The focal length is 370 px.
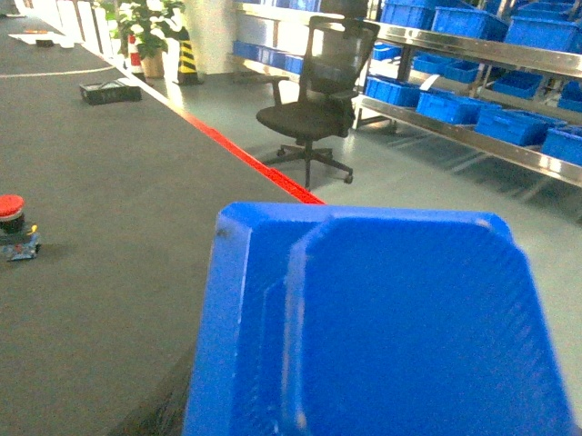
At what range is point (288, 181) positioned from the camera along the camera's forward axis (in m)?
0.729

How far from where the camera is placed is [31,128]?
84.7 centimetres

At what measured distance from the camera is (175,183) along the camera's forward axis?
0.686 meters

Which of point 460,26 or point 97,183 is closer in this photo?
point 97,183

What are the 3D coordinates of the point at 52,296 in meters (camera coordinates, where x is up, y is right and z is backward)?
(-0.081, -0.287, -0.424)

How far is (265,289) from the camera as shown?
0.075 meters

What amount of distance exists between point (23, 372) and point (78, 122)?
0.742m

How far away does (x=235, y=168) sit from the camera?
0.754 meters

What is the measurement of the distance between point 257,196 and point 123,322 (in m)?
0.329

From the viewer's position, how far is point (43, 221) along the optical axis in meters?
0.545

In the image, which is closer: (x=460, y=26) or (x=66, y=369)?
(x=66, y=369)

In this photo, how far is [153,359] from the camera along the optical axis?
371 millimetres

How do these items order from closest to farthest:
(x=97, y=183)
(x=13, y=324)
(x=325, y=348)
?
(x=325, y=348)
(x=13, y=324)
(x=97, y=183)

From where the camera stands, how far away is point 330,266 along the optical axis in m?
0.068

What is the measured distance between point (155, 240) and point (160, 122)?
0.530m

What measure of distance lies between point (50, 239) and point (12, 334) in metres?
0.171

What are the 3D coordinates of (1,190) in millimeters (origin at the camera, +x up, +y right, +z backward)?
(62, -500, -612)

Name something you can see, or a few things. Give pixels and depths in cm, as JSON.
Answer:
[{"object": "red button", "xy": [11, 207], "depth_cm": 43.6}]
